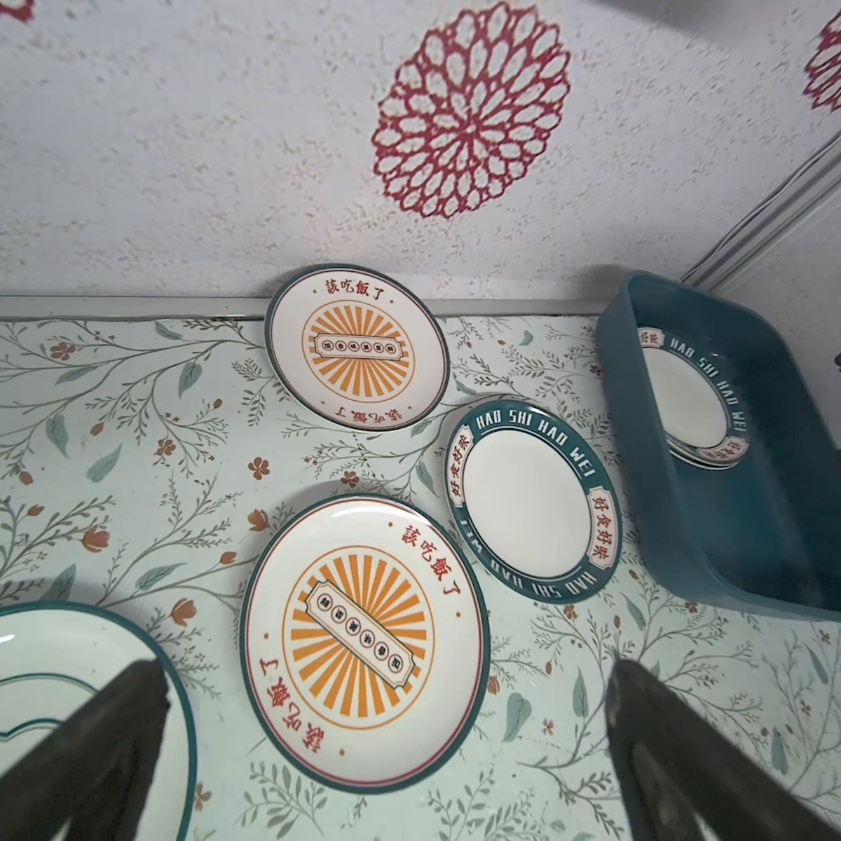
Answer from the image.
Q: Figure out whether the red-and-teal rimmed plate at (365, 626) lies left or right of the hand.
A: To grasp the red-and-teal rimmed plate at (365, 626), the jaws have to slide left.
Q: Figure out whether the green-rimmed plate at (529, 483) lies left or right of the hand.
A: To grasp the green-rimmed plate at (529, 483), the jaws have to slide right.
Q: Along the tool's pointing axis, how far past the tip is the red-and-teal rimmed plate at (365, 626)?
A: The approach-axis offset between the TCP and the red-and-teal rimmed plate at (365, 626) is 17.9cm.
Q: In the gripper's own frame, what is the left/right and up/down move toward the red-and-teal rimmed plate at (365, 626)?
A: To line the gripper up with the red-and-teal rimmed plate at (365, 626) in its own frame, it should move 1.0cm to the left and 19.0cm down.
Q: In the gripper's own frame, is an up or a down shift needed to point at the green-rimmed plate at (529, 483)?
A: In the end effector's frame, the vertical direction toward the green-rimmed plate at (529, 483) is down.
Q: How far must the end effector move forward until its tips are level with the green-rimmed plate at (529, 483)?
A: The fingertips would come level with the green-rimmed plate at (529, 483) after a forward move of 31.0cm.
